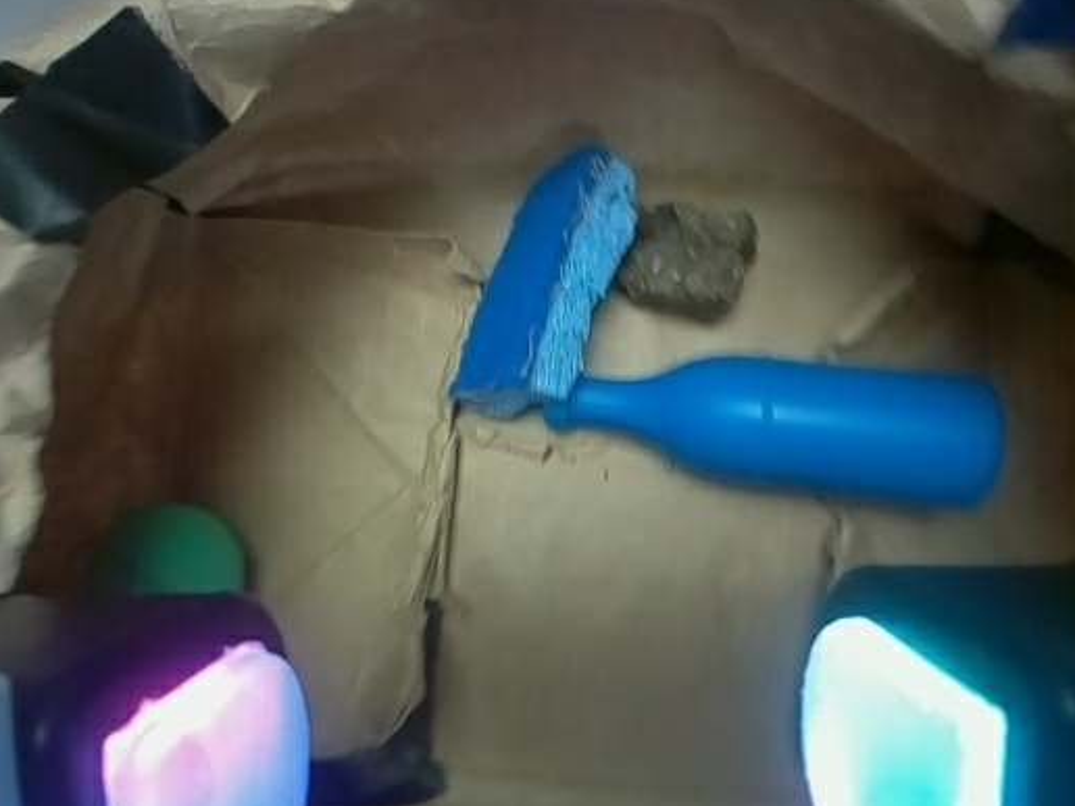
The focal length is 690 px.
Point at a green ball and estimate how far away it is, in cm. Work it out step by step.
Position in the image: (165, 546)
Endpoints: (98, 549), (242, 549)
Size in the image = 242 - 98 = 144 px
Actual size ~ 3.6 cm
Distance from the camera = focal length * actual size / size in the image = 690 * 3.6 / 144 = 17.2 cm
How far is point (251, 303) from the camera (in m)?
0.206
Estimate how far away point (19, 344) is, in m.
0.112
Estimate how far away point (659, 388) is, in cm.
18.0
